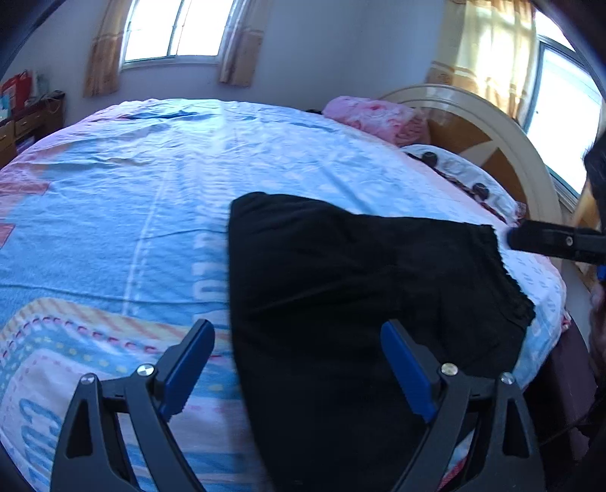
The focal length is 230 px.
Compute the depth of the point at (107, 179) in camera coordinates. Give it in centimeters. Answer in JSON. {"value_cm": 23}
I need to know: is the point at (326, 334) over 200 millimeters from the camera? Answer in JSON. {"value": false}
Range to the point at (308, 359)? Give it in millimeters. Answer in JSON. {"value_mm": 118}
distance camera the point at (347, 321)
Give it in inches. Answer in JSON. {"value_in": 5}
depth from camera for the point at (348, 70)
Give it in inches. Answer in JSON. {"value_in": 71}
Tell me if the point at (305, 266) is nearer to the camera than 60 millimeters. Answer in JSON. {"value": false}
